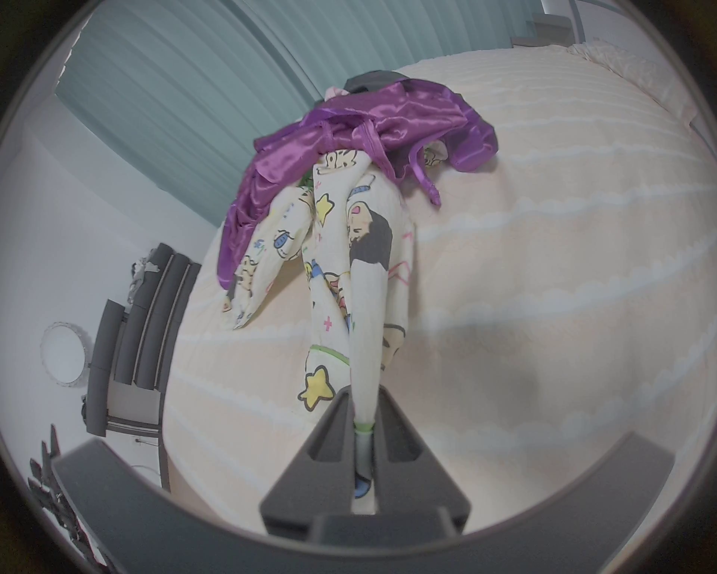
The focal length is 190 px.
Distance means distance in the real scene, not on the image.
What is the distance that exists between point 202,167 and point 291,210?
1837 millimetres

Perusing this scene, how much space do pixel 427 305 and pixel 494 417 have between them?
7.8cm

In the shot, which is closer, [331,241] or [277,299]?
[331,241]

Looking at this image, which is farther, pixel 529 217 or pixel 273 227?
pixel 273 227

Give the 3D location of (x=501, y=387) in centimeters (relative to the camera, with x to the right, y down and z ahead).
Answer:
(7.9, 5.5, 8.3)

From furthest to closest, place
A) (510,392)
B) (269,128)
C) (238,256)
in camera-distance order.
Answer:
1. (269,128)
2. (238,256)
3. (510,392)

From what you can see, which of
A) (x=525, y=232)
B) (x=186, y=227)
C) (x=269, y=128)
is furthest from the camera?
(x=186, y=227)

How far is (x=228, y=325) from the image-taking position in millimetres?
230

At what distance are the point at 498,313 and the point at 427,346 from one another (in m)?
0.048

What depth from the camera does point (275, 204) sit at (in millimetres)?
187

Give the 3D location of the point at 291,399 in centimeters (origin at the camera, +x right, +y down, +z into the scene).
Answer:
(-5.5, 9.3, 14.1)

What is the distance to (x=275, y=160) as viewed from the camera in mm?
175

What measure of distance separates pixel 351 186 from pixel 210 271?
17.26 inches

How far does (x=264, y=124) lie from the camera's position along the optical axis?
1002 millimetres

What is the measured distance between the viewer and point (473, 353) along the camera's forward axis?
3.88 inches

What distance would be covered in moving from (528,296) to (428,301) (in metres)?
0.064

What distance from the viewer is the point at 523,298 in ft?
0.311

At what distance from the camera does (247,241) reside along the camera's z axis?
0.223m

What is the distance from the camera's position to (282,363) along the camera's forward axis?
0.160m

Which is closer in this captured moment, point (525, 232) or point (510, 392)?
point (510, 392)

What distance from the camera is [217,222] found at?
170.9 cm

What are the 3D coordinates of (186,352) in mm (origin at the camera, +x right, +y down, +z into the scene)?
(-346, 133, 295)

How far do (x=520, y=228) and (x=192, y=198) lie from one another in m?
2.272
